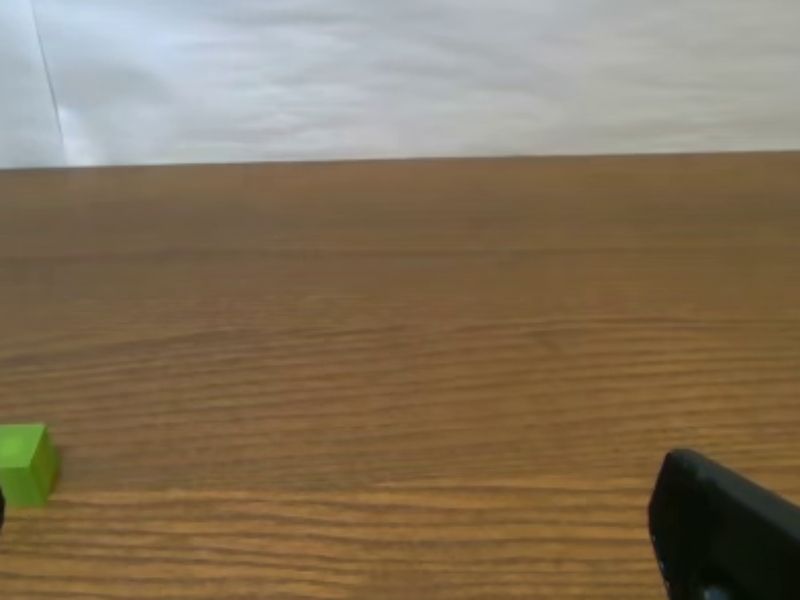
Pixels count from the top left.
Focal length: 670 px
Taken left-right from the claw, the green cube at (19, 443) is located 14.1 centimeters to the left.
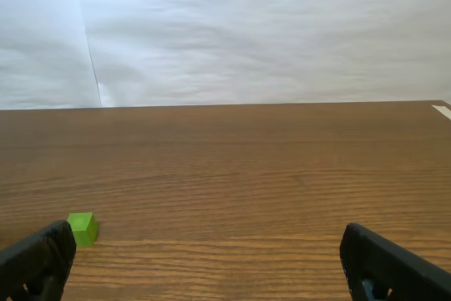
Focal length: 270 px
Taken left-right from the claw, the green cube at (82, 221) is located 14.1 centimeters to the left.
